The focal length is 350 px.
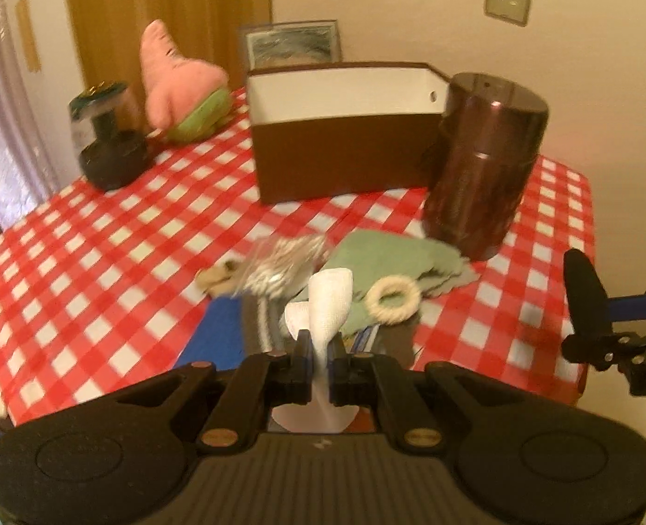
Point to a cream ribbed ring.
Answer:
(392, 302)

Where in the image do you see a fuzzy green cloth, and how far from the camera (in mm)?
[392, 257], 334 mm

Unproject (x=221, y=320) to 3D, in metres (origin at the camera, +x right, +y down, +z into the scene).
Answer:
(-0.088, 0.051, 0.291)

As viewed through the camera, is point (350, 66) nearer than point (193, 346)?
No

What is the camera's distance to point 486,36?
0.50 meters

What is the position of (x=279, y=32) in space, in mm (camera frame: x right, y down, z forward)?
(-92, -480, 604)

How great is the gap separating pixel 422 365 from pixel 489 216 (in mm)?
169

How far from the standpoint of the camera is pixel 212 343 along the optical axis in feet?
0.91

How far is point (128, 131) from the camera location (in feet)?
1.54

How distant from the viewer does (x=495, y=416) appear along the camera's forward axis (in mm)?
63

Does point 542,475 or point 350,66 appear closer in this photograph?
point 542,475

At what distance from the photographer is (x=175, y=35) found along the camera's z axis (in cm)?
53.6

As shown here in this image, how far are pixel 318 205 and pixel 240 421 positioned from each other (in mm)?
397

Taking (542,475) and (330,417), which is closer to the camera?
(542,475)

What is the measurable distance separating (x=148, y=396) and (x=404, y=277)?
9.83 inches

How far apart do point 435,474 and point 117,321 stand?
0.36 metres

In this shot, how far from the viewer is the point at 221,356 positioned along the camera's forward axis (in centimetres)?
26.7

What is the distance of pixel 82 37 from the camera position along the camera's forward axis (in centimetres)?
38.2

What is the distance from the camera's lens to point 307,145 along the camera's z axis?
392mm

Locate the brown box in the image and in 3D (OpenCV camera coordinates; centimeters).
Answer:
[345,146], at (2.8, -14.1, 40.3)
